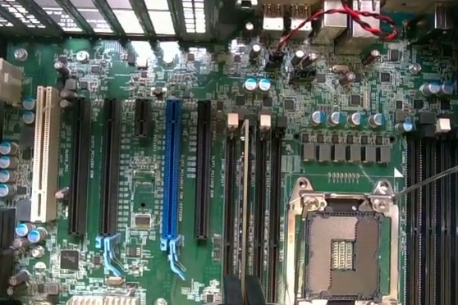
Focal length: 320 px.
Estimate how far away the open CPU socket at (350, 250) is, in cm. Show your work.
Real size ~ 7.7 cm
Edges: (287, 248), (398, 252)
Size in the image = sqrt((398 - 287)**2 + (252 - 248)**2) = 111 px
Depth = focal length * real size / size in the image = 320 * 7.7 / 111 = 22.2 cm
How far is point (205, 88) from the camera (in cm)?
22.1
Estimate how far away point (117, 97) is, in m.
0.22
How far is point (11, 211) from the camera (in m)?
0.21
